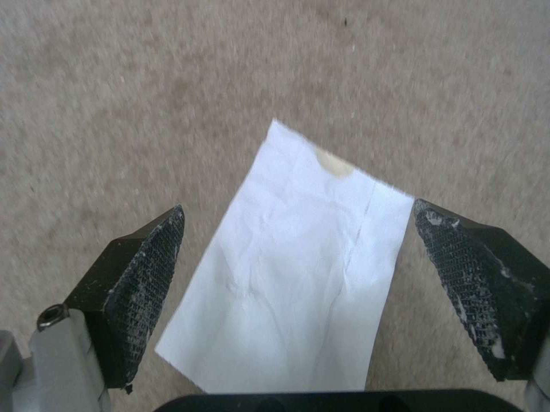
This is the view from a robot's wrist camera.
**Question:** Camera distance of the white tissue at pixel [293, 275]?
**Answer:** About 17.9 centimetres

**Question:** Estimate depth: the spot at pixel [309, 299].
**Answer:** About 17.5 centimetres

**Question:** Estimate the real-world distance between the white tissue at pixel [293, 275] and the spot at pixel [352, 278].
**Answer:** About 3.8 centimetres

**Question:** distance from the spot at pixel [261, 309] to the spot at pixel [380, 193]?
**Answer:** About 10.2 centimetres

